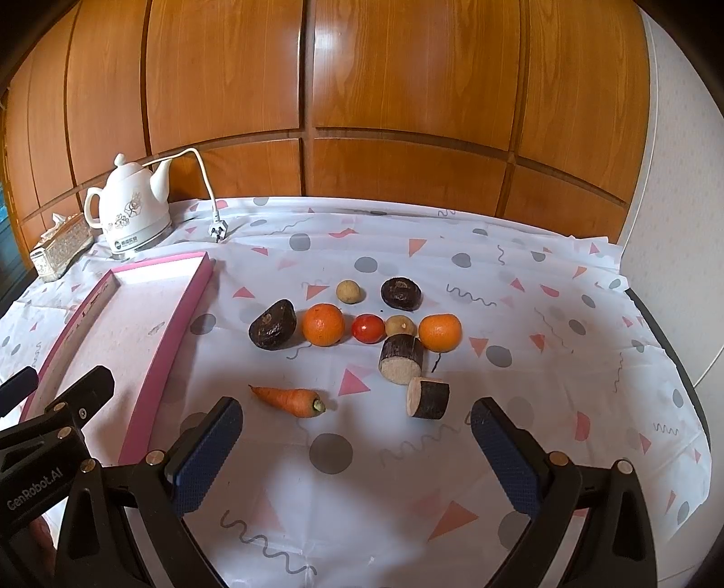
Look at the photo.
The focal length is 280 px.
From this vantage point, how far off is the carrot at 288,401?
That's 18.9 centimeters.
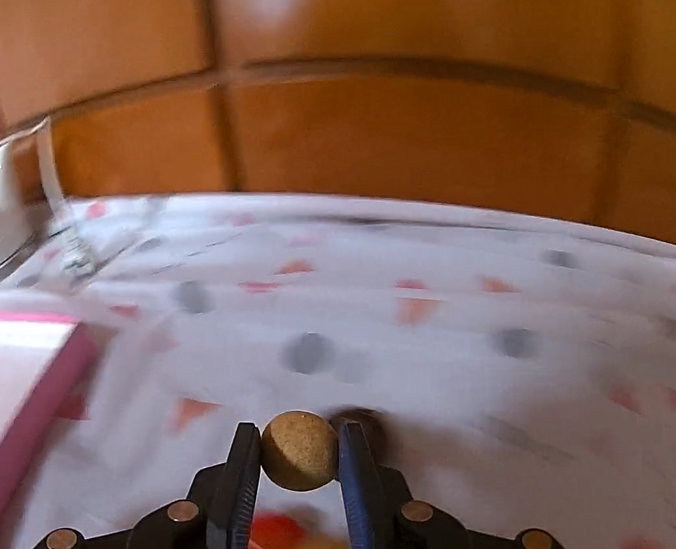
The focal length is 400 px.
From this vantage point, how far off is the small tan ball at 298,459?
That's 10.4 centimeters.
